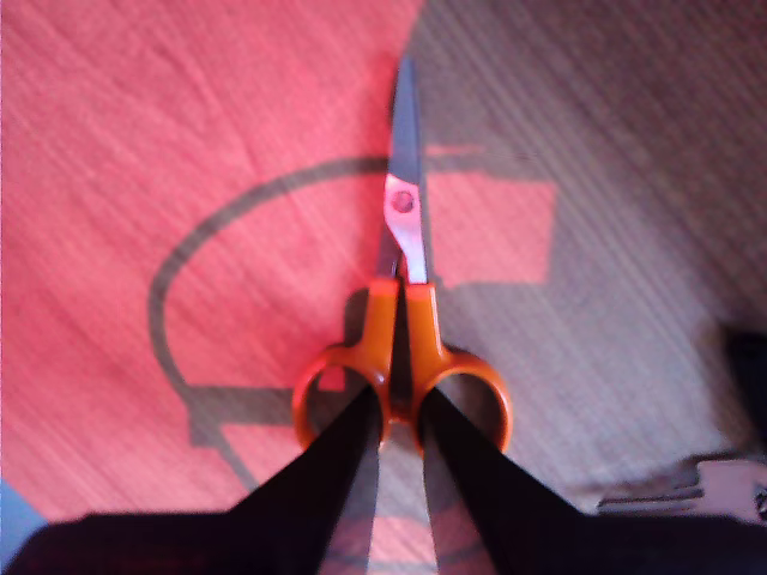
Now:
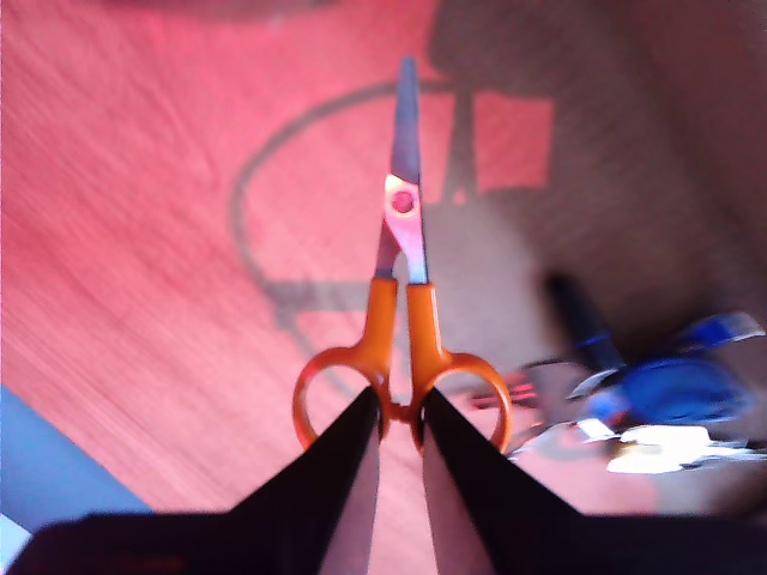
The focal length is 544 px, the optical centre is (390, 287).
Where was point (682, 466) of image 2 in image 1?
out of view
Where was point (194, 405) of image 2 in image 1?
[210, 485]
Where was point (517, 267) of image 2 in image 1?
[680, 317]
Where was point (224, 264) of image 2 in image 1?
[261, 296]
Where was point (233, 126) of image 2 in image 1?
[284, 105]
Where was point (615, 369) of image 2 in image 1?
out of view
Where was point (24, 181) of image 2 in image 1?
[6, 176]
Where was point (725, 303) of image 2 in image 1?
out of view
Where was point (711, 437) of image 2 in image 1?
out of view
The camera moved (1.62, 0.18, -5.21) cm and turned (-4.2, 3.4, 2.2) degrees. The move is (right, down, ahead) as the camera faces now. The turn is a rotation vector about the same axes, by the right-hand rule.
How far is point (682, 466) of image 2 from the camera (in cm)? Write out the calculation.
Match in image 1: out of view, so can't triangulate
Estimated depth ≈ 20.3 cm
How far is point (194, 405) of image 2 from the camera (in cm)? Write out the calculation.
Match in image 1: (210, 485)
Lens distortion: small
Without the rotation = (210, 485) rotated by (4.2, -3.4, -2.2) degrees = (185, 452)
Parallax in y = 452 - 405 = 47 px
Pixels from centre = 452 - 287 = 165 px
Depth = (focal length · move down - pixels from centre · move ahead) / parallax = (544 · 0.18 - 165 · (-5.21)) / 47 = (97.92 - (-859.65)) / 47 = 957.57 / 47 = 20.4 cm
